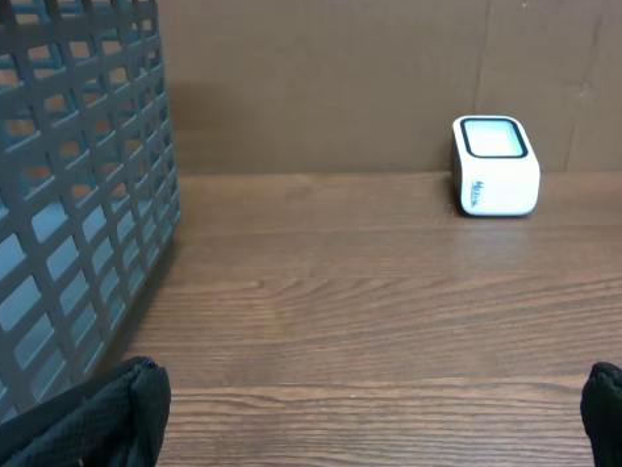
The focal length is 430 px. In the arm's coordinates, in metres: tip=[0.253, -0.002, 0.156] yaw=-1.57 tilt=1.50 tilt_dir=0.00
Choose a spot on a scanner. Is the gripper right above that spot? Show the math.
Scanner: pixel (496, 165)
Spot straight below the gripper: below the picture
Error right in the picture ~ 0.141 m
Error up in the picture ~ 0.391 m
Picture right, in the arm's axes = (cos(yaw), sin(yaw)) = (cos(-1.57), sin(-1.57)) = (0.001, -1.000)
Picture up, in the arm's axes = (-sin(yaw), cos(yaw)) = (1.000, 0.001)
Move = error right * picture right + error up * picture up = 0.141 * (0.001, -1.000) + 0.391 * (1.000, 0.001) = (0.391, -0.141) m
Target = tip + move = (0.253, -0.002) + (0.391, -0.141) = (0.644, -0.143) m
Length of the move = sqrt(0.391**2 + (-0.141)**2) = 0.416 m
Lined up (within 0.02 m)? 0.416 >= 0.02, so no
